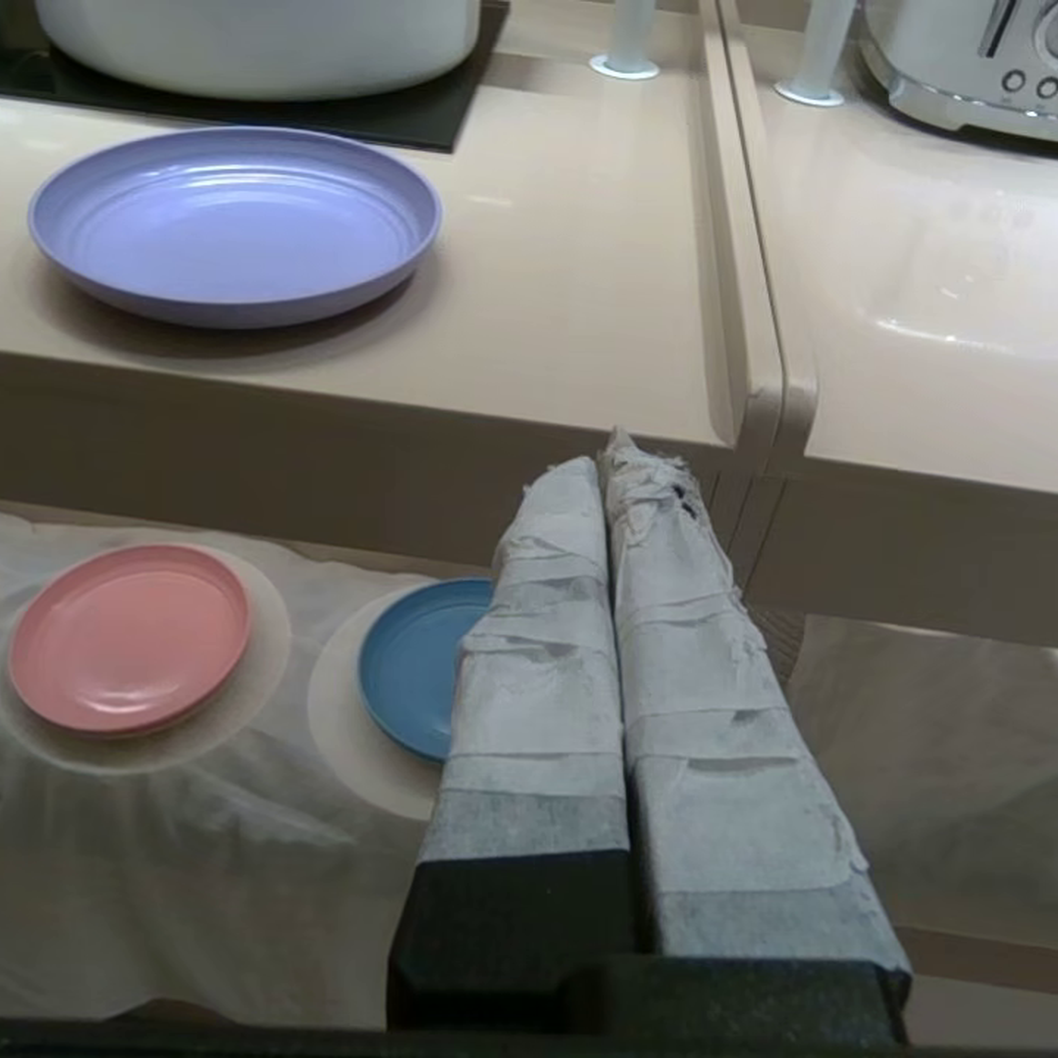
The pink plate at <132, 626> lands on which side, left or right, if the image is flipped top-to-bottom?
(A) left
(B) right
A
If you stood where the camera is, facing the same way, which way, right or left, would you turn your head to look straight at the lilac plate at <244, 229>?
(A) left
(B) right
A
